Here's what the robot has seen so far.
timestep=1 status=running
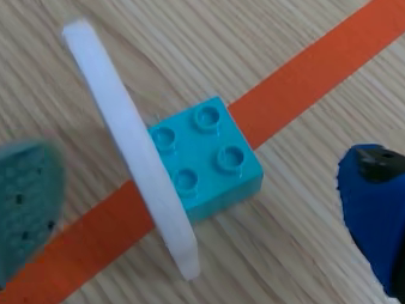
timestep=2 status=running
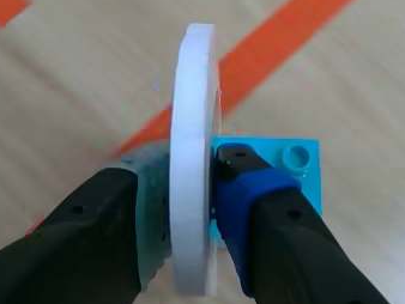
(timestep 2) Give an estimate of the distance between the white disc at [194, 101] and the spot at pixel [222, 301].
About 9.7 centimeters
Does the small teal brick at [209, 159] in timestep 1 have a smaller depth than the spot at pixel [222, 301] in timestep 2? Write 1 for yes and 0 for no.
1
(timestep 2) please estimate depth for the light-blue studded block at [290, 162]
About 13.1 centimeters
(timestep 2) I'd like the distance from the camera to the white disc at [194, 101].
About 10.2 centimeters
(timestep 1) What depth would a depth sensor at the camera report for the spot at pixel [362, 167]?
About 10.6 centimeters
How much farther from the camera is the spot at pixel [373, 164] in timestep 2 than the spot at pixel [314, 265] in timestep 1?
2.9 centimeters
